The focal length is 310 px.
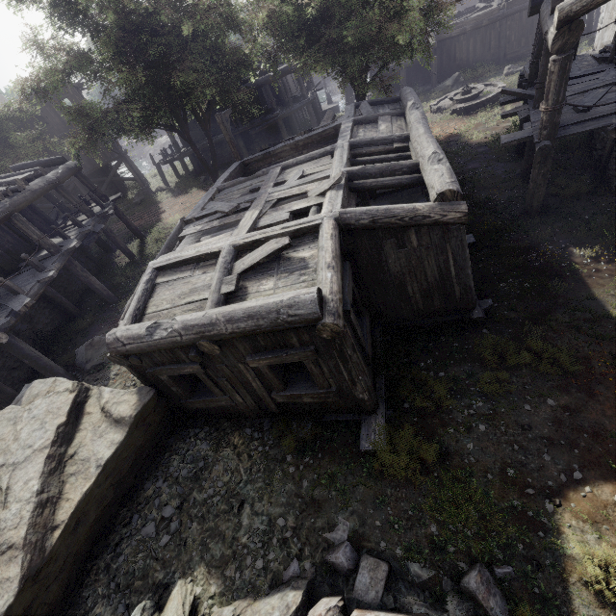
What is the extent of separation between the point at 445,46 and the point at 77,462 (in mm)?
33317

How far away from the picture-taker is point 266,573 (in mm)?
4871

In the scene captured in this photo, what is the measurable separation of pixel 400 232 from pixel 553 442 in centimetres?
439

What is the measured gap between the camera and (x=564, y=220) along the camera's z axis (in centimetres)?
888

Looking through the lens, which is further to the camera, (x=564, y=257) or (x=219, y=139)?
(x=219, y=139)

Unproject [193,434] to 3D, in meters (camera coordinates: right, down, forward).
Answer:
(-2.70, 2.99, 7.29)

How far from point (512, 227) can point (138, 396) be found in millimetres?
10784

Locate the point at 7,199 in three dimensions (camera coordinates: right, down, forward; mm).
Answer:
(-11047, -3977, 11312)

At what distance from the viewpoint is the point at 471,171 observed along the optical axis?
12.8 metres

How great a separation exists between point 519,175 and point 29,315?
1956cm

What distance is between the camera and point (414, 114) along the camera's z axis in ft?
29.8

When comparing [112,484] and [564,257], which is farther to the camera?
[564,257]

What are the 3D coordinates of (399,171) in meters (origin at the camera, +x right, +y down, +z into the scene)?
(2.18, -3.22, 7.29)

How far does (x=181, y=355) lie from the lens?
5.91m

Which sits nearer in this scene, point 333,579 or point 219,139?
point 333,579

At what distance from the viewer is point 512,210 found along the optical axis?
1000cm

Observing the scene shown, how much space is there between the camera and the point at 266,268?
6.06 metres

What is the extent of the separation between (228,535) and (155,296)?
4.96 metres

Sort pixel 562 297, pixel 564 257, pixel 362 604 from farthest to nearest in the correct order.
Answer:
pixel 564 257
pixel 562 297
pixel 362 604

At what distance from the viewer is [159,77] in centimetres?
1537

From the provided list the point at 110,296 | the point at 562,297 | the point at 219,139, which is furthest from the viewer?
the point at 219,139

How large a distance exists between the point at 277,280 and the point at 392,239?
2.46 metres

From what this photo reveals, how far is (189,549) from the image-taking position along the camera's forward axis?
5480 millimetres
